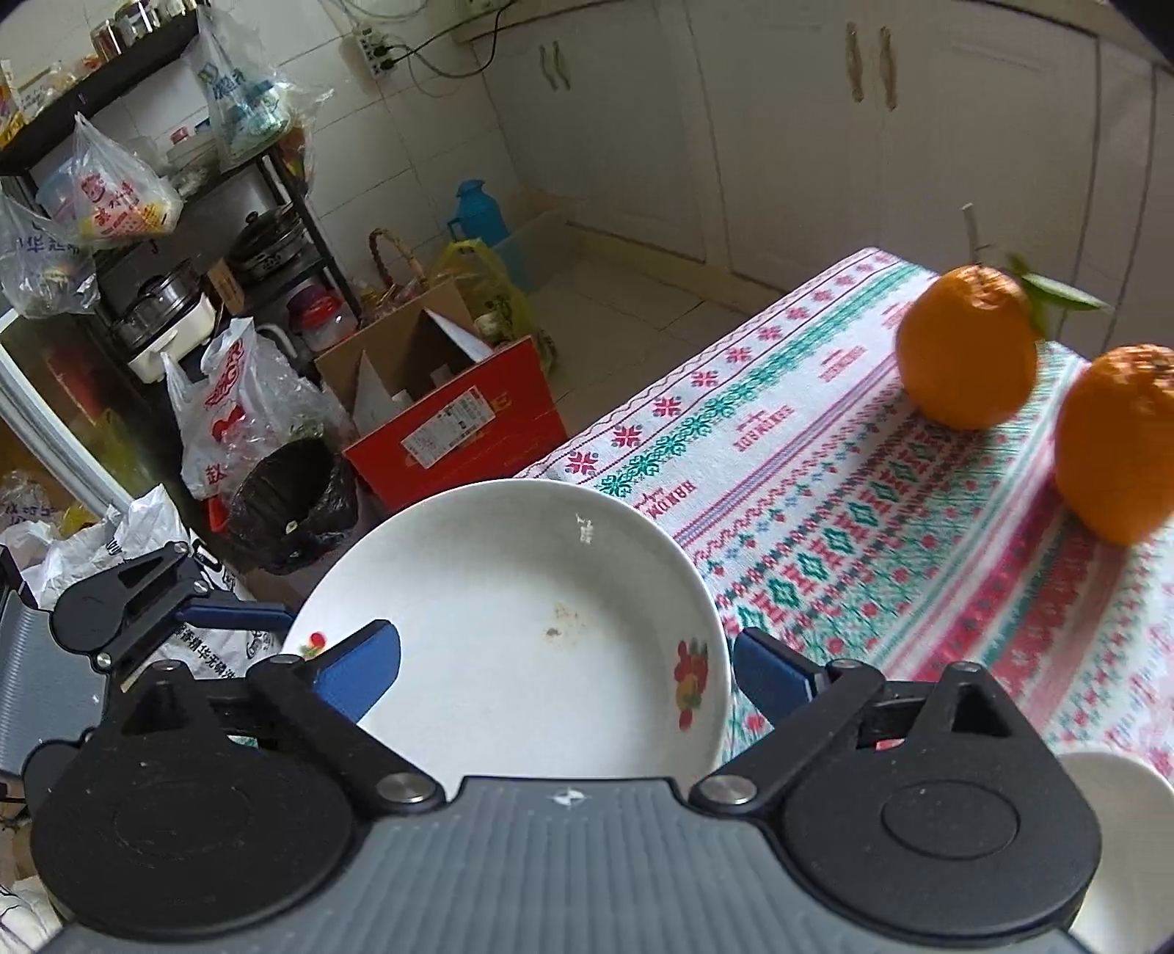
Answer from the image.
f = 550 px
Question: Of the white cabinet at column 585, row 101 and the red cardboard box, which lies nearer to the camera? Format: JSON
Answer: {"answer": "red cardboard box"}

